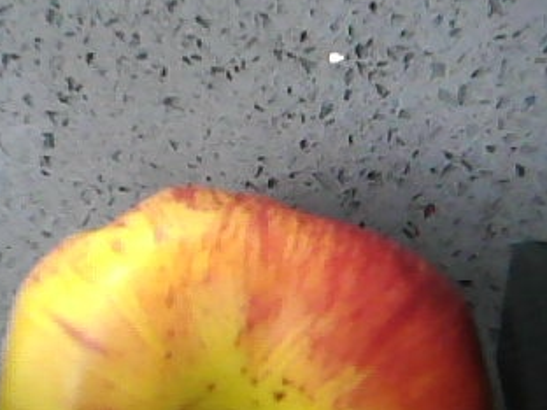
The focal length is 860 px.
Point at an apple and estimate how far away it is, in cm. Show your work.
Position in the image: (230, 361)
Edge pixels: (4, 360), (481, 360)
Apparent span = 481 − 4 = 477 px
Real span ≈ 5.7 cm
Distance from the camera = focal length × real span / apparent span = 860 × 5.7 / 477 = 10.3 cm
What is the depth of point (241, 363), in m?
0.100
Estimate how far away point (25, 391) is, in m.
0.100
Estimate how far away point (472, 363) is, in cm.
10.4
